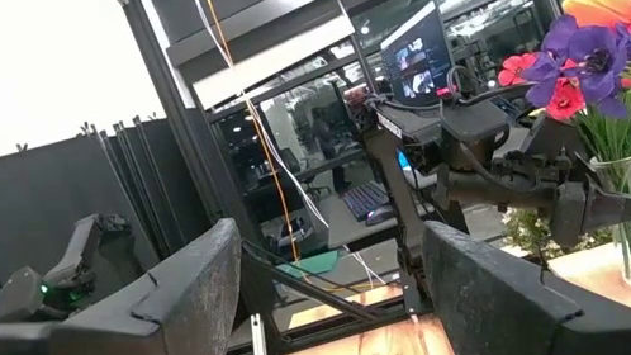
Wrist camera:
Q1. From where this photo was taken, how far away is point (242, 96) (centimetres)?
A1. 372.5

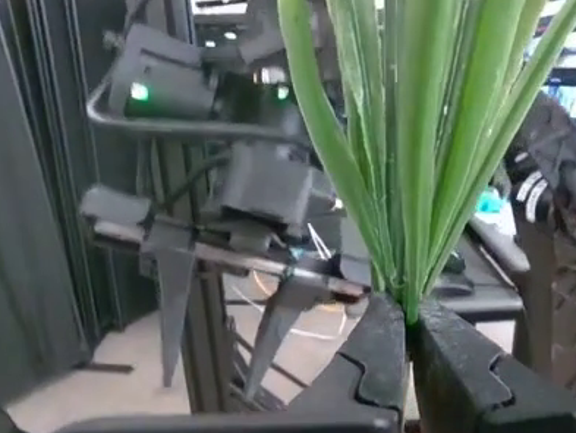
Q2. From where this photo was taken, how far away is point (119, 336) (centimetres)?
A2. 264.6

